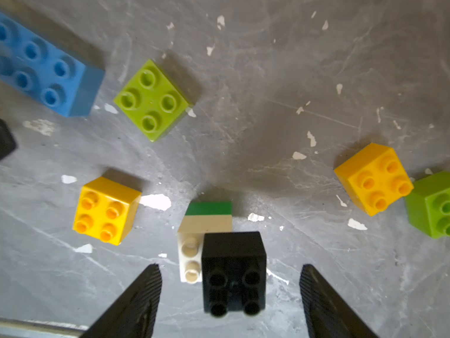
Input: Report the black brick at (233, 254)'s offset above or below the gripper's aim line in the gripper's frame. Answer in cm. Round it.
Output: up 1 cm
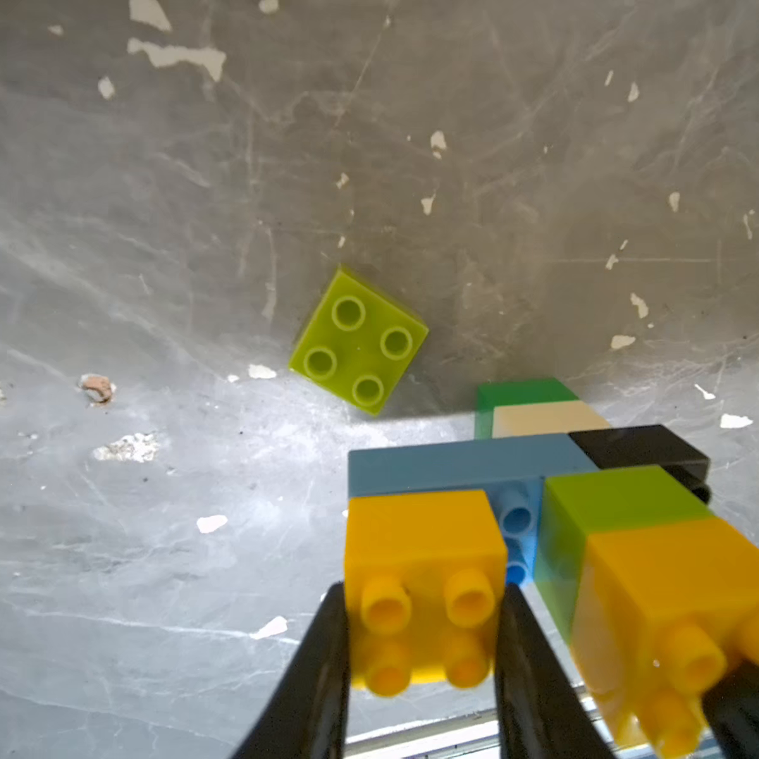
Input: Report the blue crossbar at (448, 463)'s offset above or below the gripper's aim line in the gripper's frame. Answer in cm. Round it.
Output: up 2 cm
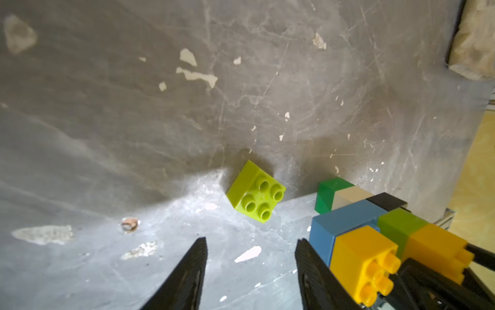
Input: Report the loose lime lego brick at (255, 192)'s offset above or below the gripper's aim line in the gripper's frame. Answer in cm. Round it.
Output: up 1 cm
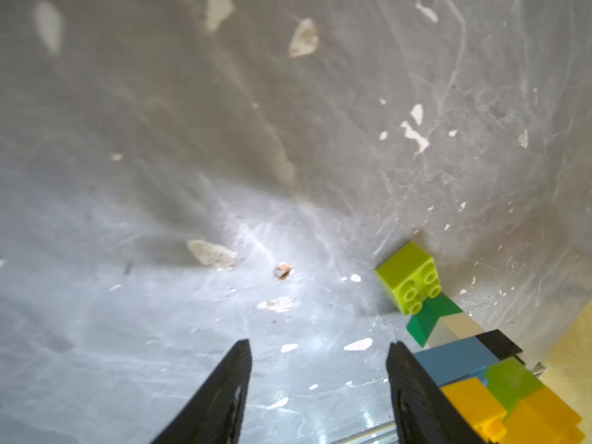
Input: Report the lime brick at (510, 378)'s offset above or below the gripper's aim line in the gripper's frame. Answer in cm. Round it.
Output: down 6 cm
